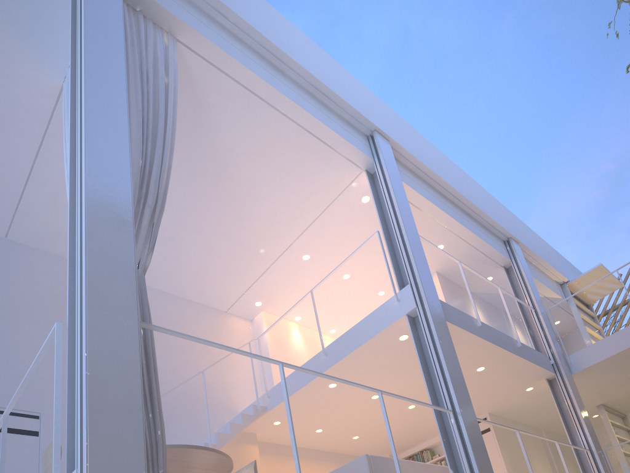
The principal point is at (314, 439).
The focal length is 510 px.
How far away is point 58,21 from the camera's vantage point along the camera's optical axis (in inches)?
92.7

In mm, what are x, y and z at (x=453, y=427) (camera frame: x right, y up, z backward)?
(721, 69, -2643)

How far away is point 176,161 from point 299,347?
199cm

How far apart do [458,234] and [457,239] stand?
6cm

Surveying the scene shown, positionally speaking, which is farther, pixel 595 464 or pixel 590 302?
pixel 590 302

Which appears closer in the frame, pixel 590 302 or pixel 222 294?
pixel 222 294

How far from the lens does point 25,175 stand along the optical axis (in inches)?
119

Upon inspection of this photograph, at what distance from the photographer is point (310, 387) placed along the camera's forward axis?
3.61m

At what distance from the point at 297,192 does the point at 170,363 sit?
155 centimetres

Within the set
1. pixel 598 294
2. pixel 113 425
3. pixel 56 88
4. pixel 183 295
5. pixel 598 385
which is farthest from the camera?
pixel 598 294

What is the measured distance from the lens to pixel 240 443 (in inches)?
160

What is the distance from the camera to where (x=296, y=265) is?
414cm

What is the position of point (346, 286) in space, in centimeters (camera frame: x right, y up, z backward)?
(28, 137, -450)

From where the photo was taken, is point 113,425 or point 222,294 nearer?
point 113,425

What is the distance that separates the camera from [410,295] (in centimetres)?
296

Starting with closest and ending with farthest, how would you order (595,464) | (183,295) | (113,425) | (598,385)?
(113,425) → (595,464) → (183,295) → (598,385)

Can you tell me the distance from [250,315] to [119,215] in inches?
121

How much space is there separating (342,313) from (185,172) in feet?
6.72

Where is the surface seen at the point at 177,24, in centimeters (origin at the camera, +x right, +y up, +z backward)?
(-66, 201, -244)

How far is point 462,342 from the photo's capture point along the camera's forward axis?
3.39m

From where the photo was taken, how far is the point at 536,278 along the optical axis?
491 cm

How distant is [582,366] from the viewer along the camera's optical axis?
414 centimetres

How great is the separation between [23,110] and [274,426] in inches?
98.6
